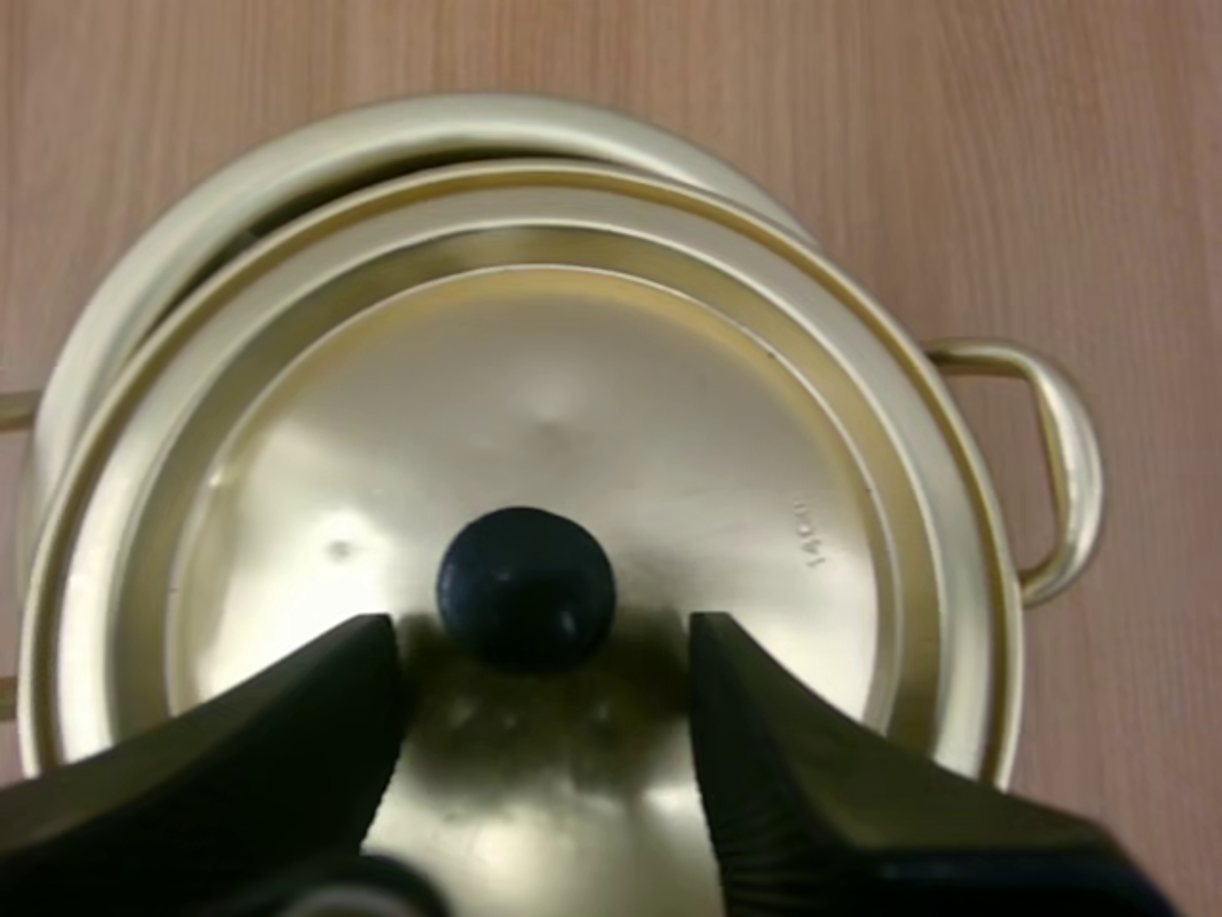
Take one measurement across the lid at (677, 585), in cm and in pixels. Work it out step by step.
True size ≈ 16.5 cm
Edge pixels: (114, 393), (1010, 700)
Size in pixels = √((1010 - 114)² + (700 - 393)²) = 947 px
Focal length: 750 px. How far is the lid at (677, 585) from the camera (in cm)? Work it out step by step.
Depth = focal length · true size / size in pixels = 750 · 16.5 / 947 = 13.1 cm
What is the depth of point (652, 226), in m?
0.135
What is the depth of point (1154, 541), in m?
0.222
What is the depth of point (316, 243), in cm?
13.0
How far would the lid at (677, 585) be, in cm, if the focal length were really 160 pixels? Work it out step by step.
Depth = focal length · true size / size in pixels = 160 · 16.5 / 947 = 2.8 cm
